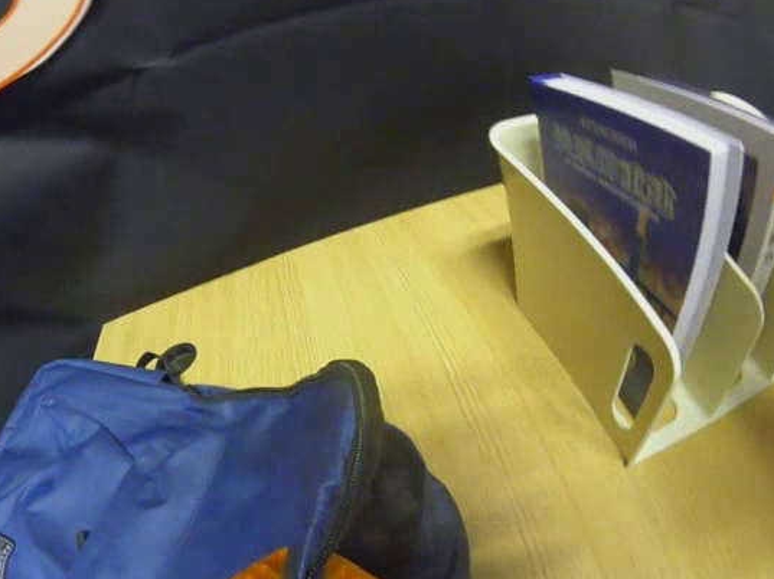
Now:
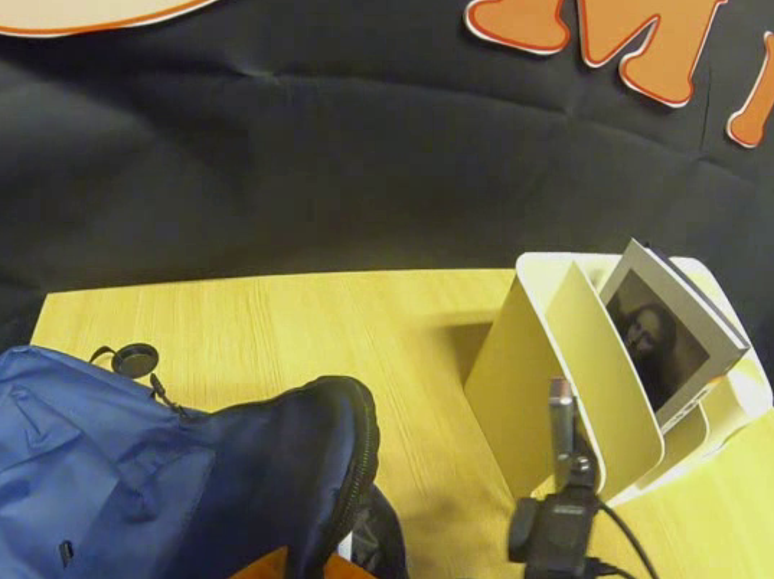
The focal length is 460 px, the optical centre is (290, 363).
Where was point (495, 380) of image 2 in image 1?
[537, 279]
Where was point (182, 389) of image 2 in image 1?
[214, 374]
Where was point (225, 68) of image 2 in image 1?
[127, 70]
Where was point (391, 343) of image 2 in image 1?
[426, 275]
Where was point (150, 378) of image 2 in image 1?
[181, 369]
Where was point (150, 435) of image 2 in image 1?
[161, 419]
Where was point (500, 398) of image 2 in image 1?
[548, 297]
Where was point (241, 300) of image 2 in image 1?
[273, 277]
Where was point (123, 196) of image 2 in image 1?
[114, 212]
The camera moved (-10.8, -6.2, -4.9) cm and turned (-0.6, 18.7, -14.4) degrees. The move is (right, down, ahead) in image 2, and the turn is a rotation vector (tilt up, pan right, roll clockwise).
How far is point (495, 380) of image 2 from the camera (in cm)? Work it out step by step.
Match in image 1: (537, 279)
Lens distortion: too large to triangulate
Depth by eye ≈ 44.4 cm
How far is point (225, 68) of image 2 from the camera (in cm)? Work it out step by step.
Match in image 1: (127, 70)
Lens distortion: too large to triangulate
Depth by eye ≈ 31.9 cm
